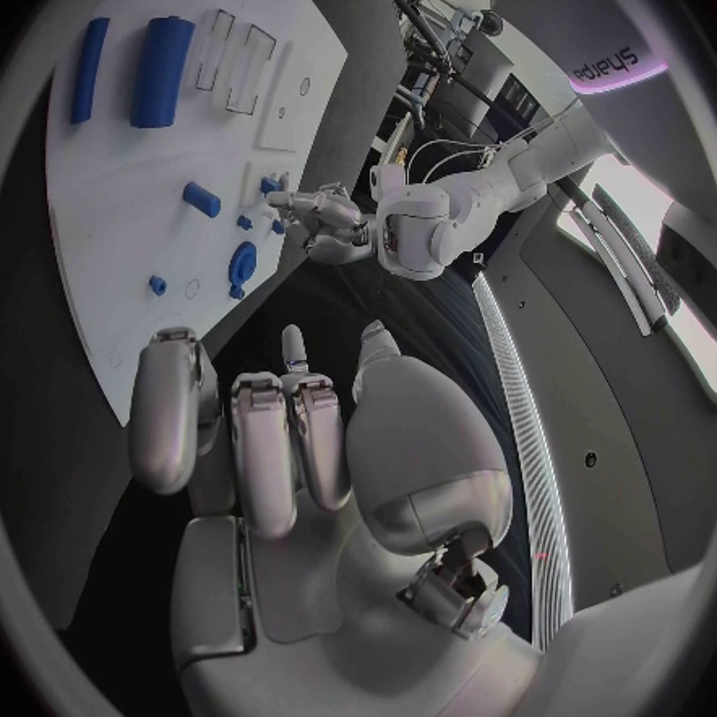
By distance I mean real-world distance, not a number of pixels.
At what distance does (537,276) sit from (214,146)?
241.5 centimetres

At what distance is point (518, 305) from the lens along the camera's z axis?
180.8 centimetres

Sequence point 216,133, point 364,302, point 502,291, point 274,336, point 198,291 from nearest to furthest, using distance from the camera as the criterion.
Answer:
point 216,133 → point 198,291 → point 274,336 → point 364,302 → point 502,291

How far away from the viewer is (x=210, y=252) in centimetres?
22.0

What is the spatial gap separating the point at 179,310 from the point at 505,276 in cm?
284.6

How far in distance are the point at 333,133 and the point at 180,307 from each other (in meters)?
0.40

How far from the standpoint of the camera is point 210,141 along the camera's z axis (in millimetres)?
139

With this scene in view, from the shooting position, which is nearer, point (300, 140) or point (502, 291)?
point (300, 140)

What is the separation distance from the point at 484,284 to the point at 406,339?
2.01m

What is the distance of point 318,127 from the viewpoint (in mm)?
305

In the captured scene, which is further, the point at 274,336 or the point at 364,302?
the point at 364,302

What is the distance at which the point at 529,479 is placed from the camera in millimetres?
1023

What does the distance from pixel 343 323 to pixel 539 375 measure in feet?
4.86

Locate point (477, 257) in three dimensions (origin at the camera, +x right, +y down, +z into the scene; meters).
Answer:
(1.625, -1.096, 2.609)

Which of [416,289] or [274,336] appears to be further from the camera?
[416,289]

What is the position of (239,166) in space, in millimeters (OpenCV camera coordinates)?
(-139, -179, 195)

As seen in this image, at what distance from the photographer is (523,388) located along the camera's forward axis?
1.41 m

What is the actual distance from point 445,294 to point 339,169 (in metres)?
1.73

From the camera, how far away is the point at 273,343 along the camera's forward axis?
74.7cm

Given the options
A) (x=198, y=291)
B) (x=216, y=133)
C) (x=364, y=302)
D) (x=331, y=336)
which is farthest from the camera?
(x=364, y=302)

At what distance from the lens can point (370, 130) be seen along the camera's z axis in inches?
21.54

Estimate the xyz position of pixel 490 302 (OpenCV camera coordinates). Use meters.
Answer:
(1.542, -0.514, 2.259)

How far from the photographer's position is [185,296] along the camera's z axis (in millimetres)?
214
